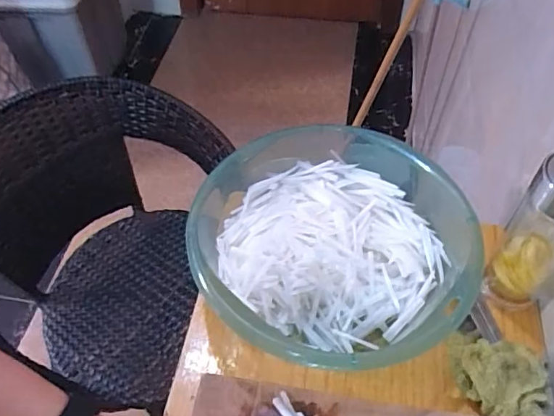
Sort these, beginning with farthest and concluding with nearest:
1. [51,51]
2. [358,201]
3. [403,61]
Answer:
1. [403,61]
2. [51,51]
3. [358,201]

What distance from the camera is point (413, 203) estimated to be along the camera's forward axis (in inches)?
23.92

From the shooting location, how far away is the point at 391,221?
1.987 ft

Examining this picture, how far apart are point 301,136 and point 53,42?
1.385 metres

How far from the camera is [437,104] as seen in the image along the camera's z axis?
4.440 ft

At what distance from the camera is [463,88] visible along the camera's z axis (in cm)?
123.9

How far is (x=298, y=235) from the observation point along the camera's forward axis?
58.6 centimetres

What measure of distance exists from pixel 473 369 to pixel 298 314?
19.1 centimetres

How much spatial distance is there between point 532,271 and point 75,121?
0.797 meters

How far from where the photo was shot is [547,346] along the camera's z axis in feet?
1.834

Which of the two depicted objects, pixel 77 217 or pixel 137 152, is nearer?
pixel 77 217

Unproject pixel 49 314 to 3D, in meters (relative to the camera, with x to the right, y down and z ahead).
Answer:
(-0.439, 0.206, 0.966)

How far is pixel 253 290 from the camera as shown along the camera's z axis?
55.7 centimetres

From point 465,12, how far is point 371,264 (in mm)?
841

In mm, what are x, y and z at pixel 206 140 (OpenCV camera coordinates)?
(-140, -133, 989)

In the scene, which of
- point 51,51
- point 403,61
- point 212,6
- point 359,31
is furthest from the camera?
point 212,6

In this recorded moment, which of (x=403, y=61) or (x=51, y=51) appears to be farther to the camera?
(x=403, y=61)

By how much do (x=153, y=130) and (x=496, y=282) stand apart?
0.697 meters

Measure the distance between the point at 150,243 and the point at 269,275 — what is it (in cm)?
57.6

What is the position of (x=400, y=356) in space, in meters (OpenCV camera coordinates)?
(0.111, 0.133, 0.451)

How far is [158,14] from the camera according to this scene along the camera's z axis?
2378mm

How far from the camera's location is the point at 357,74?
1978 millimetres

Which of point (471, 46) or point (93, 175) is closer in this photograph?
point (93, 175)
